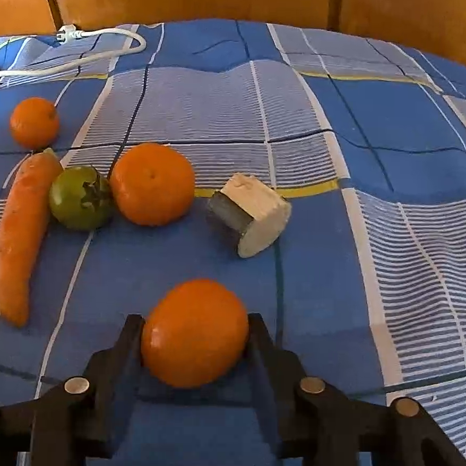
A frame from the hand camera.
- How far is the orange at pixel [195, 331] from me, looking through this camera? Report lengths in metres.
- 0.10 m
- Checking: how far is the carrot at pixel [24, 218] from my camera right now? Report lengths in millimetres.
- 145 mm
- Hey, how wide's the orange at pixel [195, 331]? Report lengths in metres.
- 0.03 m
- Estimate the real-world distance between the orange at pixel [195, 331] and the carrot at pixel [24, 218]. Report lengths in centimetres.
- 10 cm
